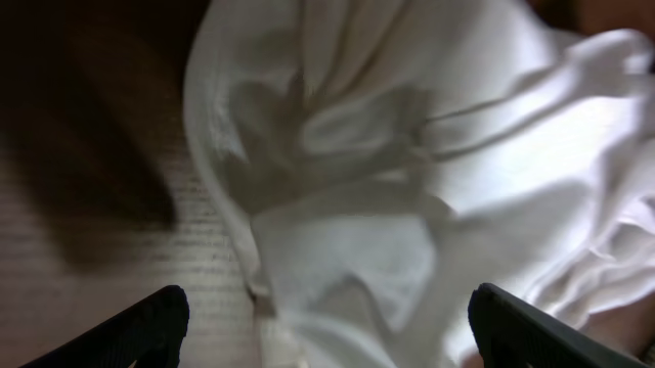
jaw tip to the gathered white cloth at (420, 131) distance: 0.070 metres
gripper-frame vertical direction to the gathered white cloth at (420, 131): up
